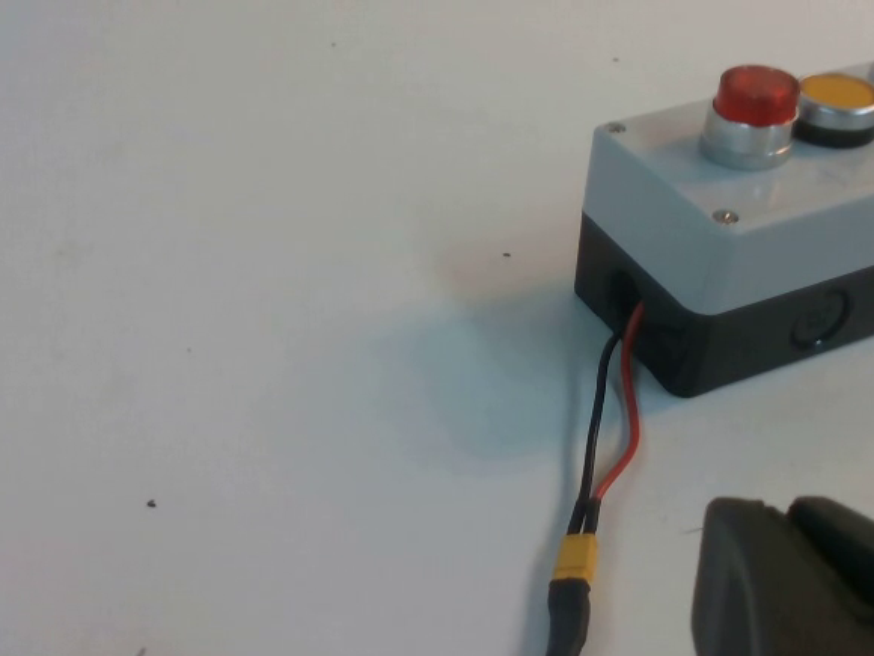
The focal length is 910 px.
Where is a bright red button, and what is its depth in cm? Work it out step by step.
Pixel: (757, 94)
Opposite edges: (719, 90), (798, 102)
Size in pixels = √((798 - 719)² + (102 - 90)²) = 80 px
Real size ≈ 2.3 cm
Depth = focal length × real size / size in pixels = 910 × 2.3 / 80 = 26.2 cm
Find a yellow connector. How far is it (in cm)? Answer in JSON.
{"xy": [580, 549], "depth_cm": 25.3}
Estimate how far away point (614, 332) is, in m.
0.331
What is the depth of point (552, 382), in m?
0.315
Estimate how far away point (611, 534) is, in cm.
26.7
